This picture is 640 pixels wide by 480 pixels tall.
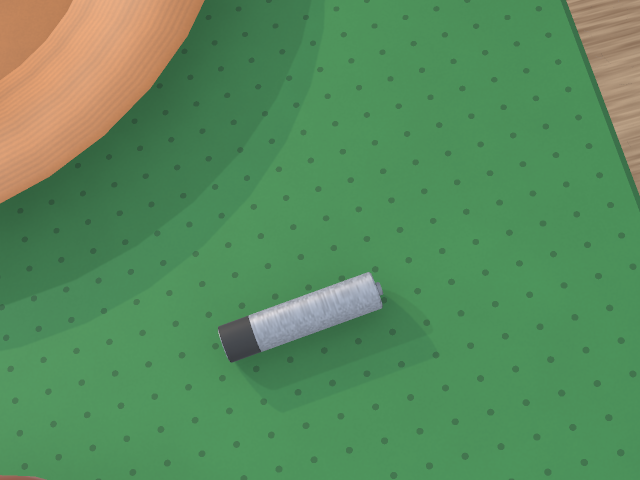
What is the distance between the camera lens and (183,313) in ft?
1.263

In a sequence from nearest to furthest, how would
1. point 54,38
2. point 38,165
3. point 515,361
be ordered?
point 515,361
point 38,165
point 54,38

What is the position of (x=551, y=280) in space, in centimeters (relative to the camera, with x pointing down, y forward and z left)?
(1.1, 37.4, -6.3)

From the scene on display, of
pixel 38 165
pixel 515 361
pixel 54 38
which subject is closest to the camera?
pixel 515 361

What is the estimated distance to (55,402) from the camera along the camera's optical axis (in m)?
0.380

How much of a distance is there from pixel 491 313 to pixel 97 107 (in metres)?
0.127

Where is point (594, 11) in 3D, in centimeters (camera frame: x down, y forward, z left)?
(-19.2, 116.3, -23.1)

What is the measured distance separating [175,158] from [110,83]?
29 mm

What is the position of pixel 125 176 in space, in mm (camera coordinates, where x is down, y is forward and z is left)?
(-19, 405, 57)

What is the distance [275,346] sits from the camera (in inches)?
14.66

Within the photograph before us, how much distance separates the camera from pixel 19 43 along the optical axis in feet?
1.393

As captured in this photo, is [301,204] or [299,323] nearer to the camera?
[299,323]

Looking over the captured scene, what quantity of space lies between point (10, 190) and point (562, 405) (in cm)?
16.3

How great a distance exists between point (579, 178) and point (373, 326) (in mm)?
71

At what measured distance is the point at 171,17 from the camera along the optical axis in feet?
1.330

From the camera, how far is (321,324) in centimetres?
37.0

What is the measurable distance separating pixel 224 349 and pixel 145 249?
44 millimetres

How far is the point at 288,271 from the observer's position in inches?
15.18

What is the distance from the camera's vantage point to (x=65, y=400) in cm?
37.9

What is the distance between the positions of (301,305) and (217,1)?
0.110 meters

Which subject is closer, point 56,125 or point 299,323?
point 299,323

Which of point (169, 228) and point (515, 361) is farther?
point (169, 228)

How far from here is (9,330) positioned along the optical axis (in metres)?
0.390
